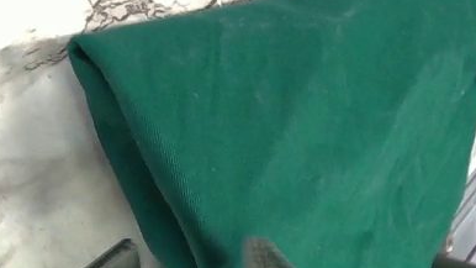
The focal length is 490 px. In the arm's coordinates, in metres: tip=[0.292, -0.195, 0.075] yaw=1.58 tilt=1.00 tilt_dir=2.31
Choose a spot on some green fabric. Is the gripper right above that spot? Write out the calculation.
Green fabric: at (303, 117)
Going straight down, the gripper lands at: (74, 208)
Offset right in the picture ≈ 0.062 m
Offset up in the picture ≈ 0.034 m
Picture right, in the arm's axes = (cos(yaw), sin(yaw)) = (cos(1.58), sin(1.58)) = (-0.009, 1.000)
Picture up, in the arm's axes = (-sin(yaw), cos(yaw)) = (-1.000, -0.009)
Move = offset right · picture right + offset up · picture up = 0.062 · (-0.009, 1.000) + 0.034 · (-1.000, -0.009) = (-0.035, 0.062) m
Target = tip + move = (0.292, -0.195) + (-0.035, 0.062) = (0.257, -0.133) m
Distance to move = √((-0.035)² + 0.062²) = 0.071 m
Lined up (within 0.02 m)? 0.071 ≥ 0.02, so no
